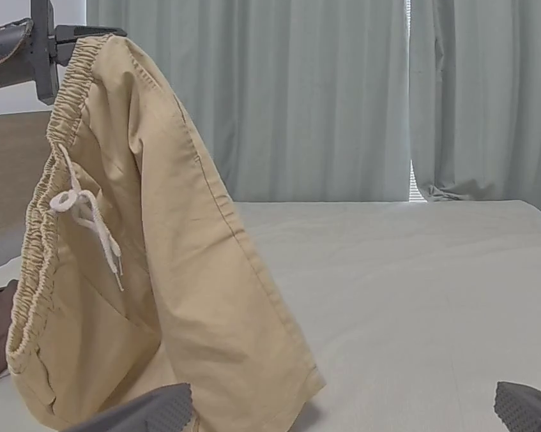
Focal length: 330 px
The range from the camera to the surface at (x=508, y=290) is 59.1 centimetres.
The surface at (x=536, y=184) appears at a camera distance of 119.6 centimetres.
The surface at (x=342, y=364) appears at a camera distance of 47.4 centimetres.
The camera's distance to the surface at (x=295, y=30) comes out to 127.7 centimetres.
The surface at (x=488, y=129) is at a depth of 117.3 centimetres.
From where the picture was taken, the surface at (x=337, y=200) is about 149.0 centimetres away.
